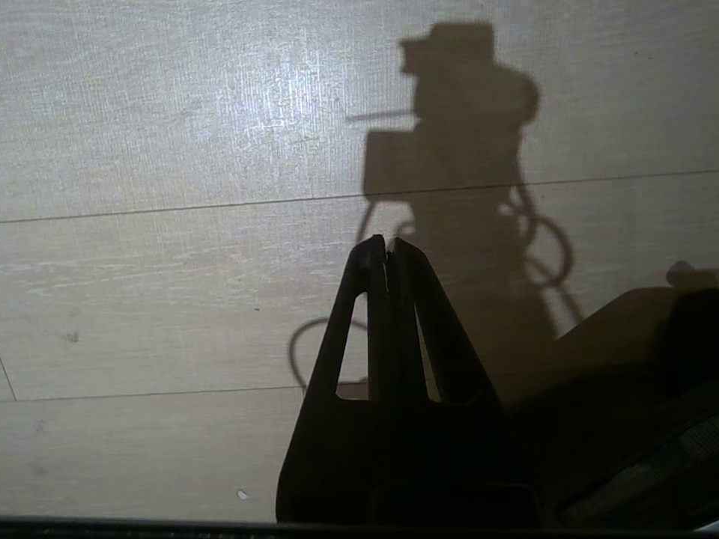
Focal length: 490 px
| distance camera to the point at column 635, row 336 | 48.6 centimeters. |
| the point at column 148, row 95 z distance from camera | 40.0 centimeters. |
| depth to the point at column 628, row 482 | 30.1 centimeters. |
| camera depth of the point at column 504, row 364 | 49.6 centimeters. |
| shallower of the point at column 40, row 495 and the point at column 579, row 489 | The point at column 579, row 489. |
